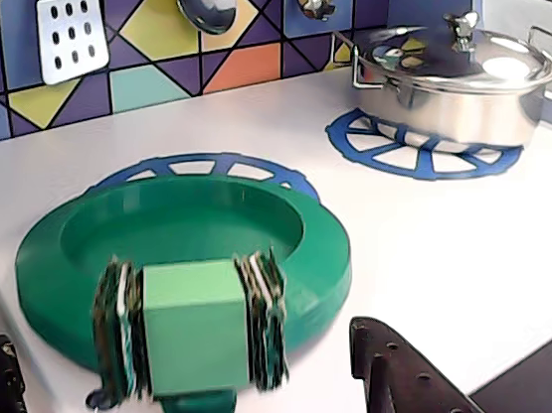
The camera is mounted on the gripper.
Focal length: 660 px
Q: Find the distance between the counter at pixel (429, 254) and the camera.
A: 25.3 cm
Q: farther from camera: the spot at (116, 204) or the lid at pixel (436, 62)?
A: The lid at pixel (436, 62)
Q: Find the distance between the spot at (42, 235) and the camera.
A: 23.0 cm
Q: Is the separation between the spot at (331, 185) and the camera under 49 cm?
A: Yes
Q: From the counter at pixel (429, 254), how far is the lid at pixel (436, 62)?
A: 12.6 cm
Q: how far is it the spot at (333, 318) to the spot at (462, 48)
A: 19.7 cm
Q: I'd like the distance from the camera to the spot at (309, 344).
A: 19.9 cm
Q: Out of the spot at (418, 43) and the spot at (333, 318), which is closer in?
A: The spot at (333, 318)
